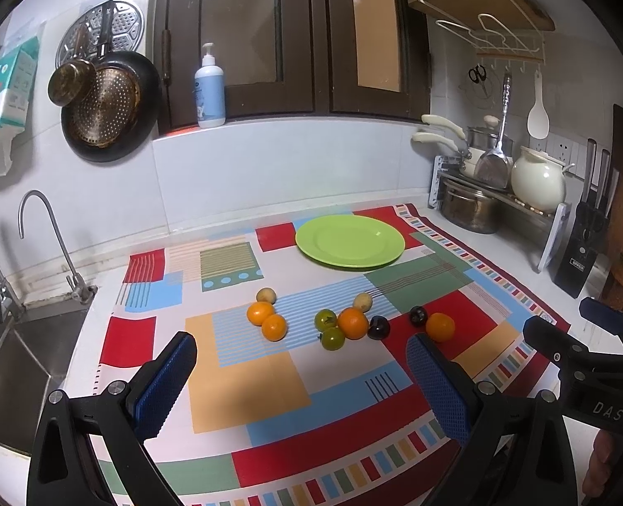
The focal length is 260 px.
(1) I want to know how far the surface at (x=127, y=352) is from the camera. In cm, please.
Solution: I'd say 25.6 centimetres.
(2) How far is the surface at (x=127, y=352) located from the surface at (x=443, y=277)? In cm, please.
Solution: About 51.0 centimetres apart.
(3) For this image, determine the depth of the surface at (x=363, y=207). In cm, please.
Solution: I'd estimate 62.5 centimetres.
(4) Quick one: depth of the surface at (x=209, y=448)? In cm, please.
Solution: The depth is 17.3 centimetres.
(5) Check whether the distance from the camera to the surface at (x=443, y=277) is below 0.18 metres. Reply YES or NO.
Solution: NO.
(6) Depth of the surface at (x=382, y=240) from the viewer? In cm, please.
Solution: It's about 50.4 centimetres away.
